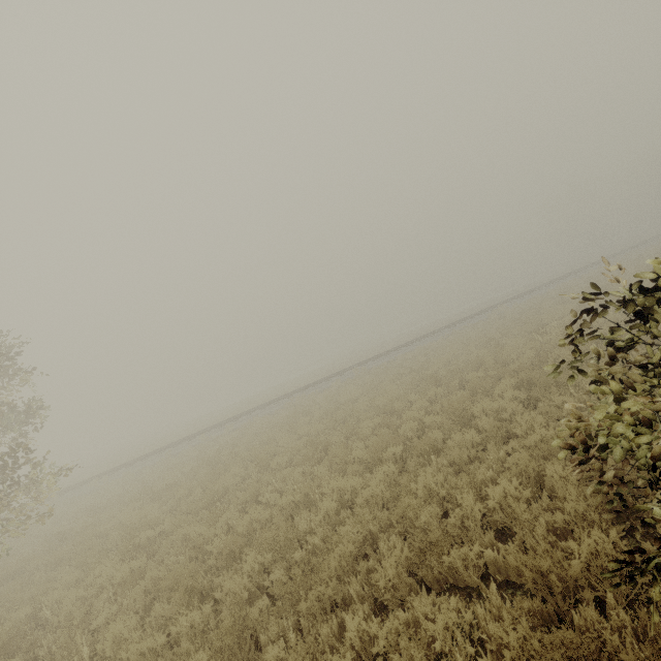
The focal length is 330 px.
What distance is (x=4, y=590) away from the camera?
903cm

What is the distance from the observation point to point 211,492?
386 inches

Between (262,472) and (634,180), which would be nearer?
(262,472)

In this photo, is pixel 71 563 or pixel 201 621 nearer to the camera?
pixel 201 621

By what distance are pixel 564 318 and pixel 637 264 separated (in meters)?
13.0

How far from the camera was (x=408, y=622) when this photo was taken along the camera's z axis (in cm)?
371

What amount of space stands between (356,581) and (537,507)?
2591mm

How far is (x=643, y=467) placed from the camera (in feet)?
9.06

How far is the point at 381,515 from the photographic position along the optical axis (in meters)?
5.58

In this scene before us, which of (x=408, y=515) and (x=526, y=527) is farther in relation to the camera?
(x=408, y=515)

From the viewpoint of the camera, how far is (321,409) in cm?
1694

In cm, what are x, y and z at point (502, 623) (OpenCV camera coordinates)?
(161, 274, 309)

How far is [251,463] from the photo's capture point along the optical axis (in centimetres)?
1262

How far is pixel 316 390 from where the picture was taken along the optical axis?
24.0 m

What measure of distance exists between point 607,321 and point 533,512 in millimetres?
10555

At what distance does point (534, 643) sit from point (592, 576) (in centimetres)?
111

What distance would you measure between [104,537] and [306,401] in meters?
12.2

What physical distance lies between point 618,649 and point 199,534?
745cm

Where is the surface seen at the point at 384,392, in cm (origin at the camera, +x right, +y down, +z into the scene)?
(234, 270, 1426)

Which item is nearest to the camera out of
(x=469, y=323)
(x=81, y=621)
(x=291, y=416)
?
(x=81, y=621)

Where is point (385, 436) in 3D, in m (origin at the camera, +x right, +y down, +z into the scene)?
(1.46, 2.81, 8.76)

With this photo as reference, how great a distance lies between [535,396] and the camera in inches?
321

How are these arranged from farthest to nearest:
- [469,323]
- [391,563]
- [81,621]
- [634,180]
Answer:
[634,180] > [469,323] > [81,621] > [391,563]
